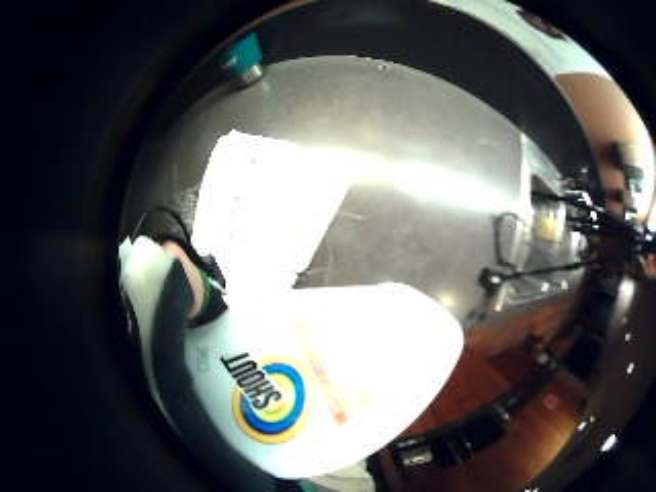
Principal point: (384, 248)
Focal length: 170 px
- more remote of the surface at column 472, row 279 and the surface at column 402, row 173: the surface at column 472, row 279
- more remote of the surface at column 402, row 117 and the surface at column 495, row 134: the surface at column 495, row 134
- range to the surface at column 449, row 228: 296 mm
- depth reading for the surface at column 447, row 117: 263 mm
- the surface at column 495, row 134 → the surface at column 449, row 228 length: 290 mm
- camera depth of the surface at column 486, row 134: 288 mm
